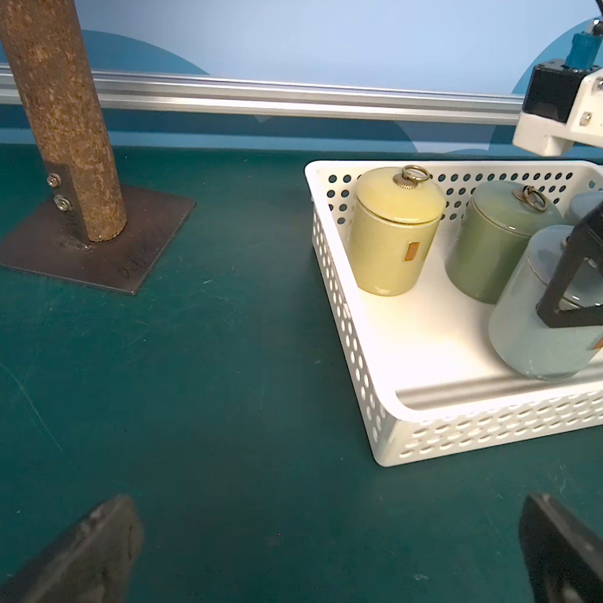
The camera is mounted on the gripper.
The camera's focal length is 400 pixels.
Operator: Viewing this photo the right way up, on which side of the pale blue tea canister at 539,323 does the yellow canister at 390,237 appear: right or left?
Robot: left
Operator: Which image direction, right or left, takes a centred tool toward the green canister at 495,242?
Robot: right
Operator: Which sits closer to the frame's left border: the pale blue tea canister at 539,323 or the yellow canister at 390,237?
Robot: the yellow canister
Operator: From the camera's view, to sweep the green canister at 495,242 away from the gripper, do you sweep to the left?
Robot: no
